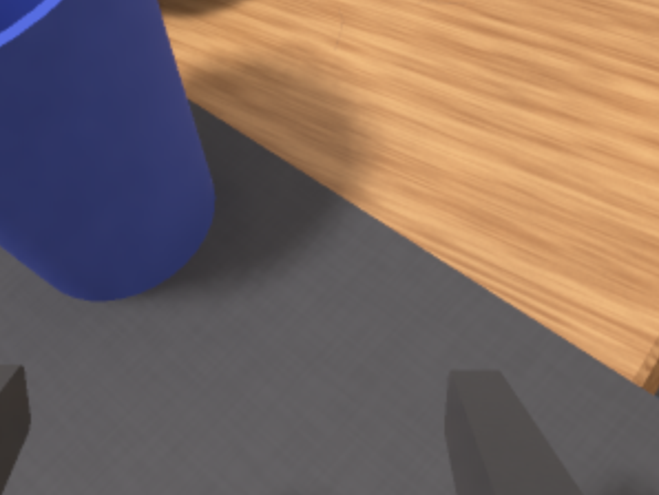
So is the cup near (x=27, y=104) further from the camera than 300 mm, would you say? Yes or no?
No
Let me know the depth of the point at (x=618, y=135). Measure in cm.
22.1 cm
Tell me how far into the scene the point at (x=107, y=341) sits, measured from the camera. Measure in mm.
217 mm
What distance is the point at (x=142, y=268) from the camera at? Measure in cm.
21.4 cm
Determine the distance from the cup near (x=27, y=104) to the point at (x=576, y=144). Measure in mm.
130 mm
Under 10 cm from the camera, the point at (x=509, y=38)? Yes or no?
No
